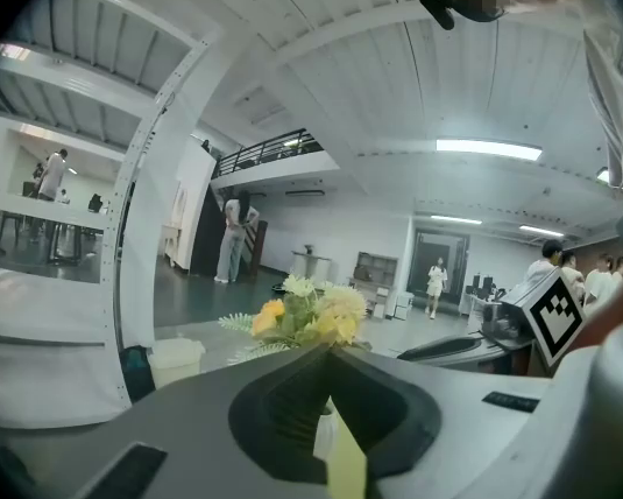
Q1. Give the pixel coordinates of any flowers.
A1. (310, 313)

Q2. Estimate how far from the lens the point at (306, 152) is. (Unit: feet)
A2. 13.4 ft

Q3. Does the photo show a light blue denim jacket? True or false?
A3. false

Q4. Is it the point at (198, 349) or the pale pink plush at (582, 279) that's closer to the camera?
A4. no pale pink plush in view

